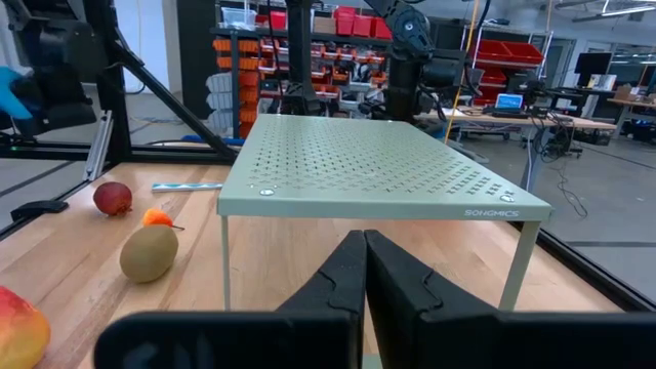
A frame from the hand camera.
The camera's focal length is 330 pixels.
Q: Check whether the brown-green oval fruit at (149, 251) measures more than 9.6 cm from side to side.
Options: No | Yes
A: No
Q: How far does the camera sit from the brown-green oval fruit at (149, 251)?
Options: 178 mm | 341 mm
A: 341 mm
